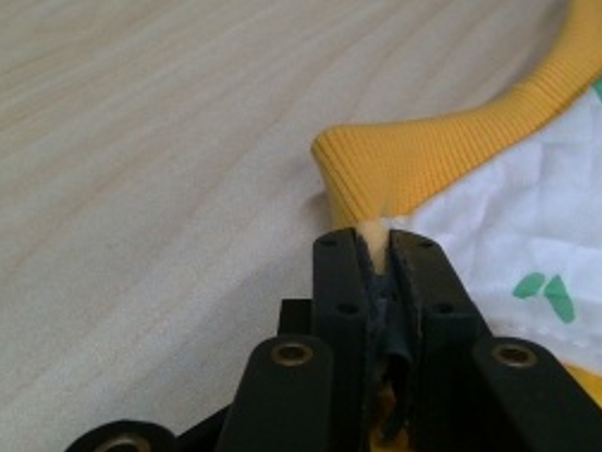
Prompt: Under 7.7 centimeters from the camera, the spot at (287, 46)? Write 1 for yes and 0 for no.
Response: 0

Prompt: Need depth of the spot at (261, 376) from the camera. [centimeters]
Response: 6.5 centimeters

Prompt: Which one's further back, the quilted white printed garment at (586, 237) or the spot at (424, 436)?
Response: the quilted white printed garment at (586, 237)

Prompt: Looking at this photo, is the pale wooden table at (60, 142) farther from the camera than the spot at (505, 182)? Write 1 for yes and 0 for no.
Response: 1

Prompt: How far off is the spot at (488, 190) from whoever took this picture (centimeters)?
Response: 10.4 centimeters

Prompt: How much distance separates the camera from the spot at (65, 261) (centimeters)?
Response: 11.8 centimeters

